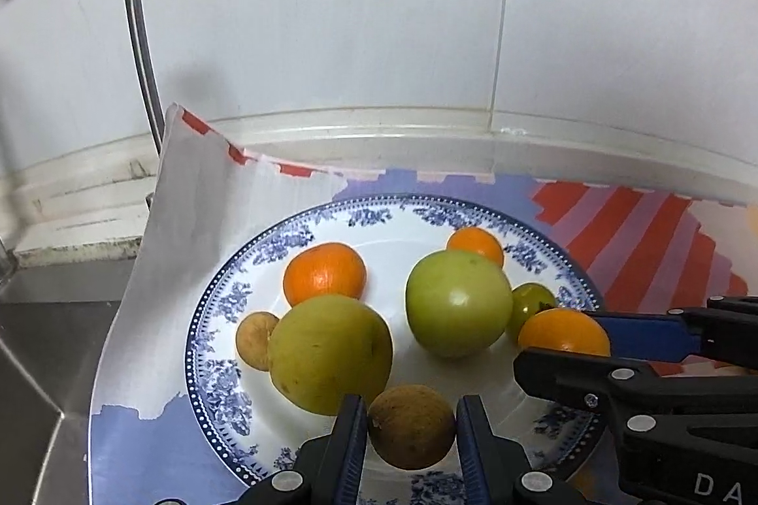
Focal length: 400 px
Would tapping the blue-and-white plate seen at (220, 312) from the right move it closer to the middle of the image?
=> no
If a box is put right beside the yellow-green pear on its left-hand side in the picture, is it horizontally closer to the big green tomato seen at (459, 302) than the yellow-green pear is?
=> no
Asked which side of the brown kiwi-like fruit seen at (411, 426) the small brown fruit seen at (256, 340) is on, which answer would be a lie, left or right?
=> right
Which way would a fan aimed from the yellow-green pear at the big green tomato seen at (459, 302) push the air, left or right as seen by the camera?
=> right
